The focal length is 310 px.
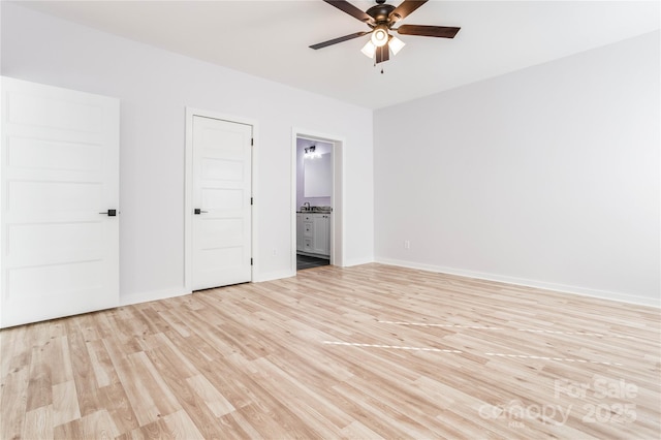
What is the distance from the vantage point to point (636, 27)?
124 inches

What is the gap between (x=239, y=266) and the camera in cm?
420

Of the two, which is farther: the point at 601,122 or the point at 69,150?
the point at 601,122

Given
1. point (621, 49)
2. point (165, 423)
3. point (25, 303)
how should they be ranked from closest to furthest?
point (165, 423)
point (25, 303)
point (621, 49)

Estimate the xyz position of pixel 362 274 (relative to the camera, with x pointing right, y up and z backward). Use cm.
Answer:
(50, -86, -488)

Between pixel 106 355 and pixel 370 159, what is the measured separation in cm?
492

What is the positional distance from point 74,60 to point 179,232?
6.48ft

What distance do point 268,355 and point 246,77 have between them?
11.9 feet

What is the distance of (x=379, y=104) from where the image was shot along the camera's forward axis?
560cm

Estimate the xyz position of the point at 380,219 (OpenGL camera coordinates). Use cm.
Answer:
(95, 1, -587)

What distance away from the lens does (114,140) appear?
312cm

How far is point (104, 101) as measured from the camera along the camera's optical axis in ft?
10.1

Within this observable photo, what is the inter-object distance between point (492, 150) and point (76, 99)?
4.96m

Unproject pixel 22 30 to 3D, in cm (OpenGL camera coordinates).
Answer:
(-279, 171, -279)

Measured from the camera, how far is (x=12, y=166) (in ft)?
8.67

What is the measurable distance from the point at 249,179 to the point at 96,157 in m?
1.72

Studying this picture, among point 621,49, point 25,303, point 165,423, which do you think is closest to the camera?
point 165,423

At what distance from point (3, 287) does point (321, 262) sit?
14.1 feet

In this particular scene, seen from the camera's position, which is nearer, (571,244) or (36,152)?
(36,152)

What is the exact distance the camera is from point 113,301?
3.12 metres

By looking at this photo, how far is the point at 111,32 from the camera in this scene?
3209mm

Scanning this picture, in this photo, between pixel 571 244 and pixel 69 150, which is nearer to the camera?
pixel 69 150

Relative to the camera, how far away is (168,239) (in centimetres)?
360
